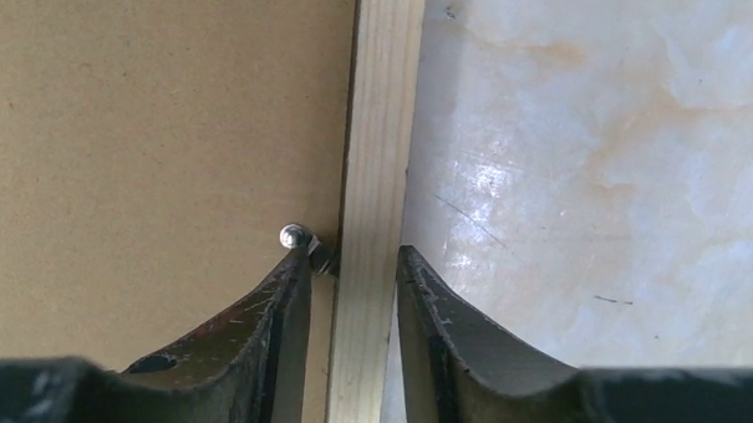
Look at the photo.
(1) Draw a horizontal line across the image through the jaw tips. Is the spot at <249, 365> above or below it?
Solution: Below
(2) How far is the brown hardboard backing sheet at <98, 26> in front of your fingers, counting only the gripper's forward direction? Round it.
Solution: About 4 cm
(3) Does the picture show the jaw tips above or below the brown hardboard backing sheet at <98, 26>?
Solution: Below
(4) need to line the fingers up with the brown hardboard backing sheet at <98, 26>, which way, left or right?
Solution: Left
